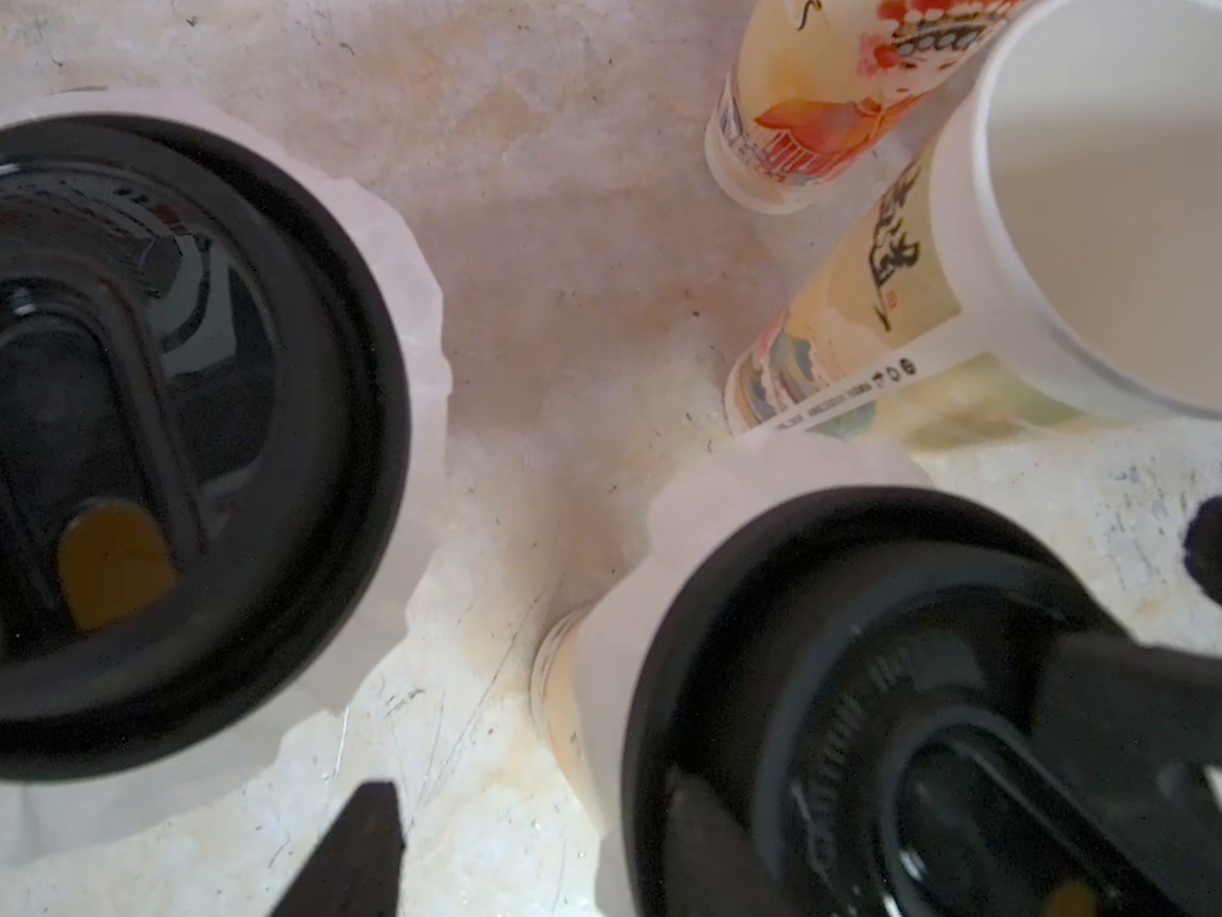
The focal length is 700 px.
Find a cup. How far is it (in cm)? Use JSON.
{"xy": [1139, 155], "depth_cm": 17.2}
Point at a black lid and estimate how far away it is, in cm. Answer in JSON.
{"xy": [63, 446], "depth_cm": 9.0}
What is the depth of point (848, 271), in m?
0.189
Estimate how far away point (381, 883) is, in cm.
8.8
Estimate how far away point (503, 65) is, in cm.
32.2
